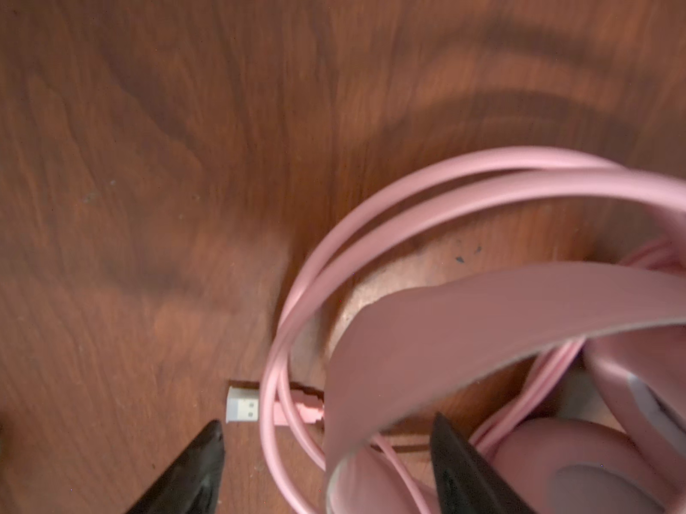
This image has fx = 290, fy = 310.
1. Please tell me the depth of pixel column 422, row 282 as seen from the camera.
0.130m
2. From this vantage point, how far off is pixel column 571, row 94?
0.110m
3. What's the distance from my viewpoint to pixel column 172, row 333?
0.119m
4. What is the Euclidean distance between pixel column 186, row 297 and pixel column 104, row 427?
0.083m
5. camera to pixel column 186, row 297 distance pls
0.114m
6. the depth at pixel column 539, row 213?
0.126m
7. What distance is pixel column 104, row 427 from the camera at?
0.132m
